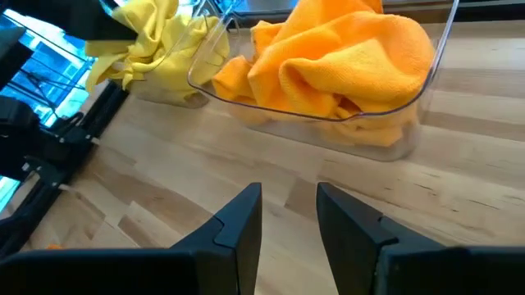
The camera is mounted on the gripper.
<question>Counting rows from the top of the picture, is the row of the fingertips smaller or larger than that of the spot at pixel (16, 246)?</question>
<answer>smaller</answer>
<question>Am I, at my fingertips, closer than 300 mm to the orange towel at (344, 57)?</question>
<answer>yes</answer>
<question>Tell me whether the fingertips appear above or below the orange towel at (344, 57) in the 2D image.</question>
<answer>below</answer>
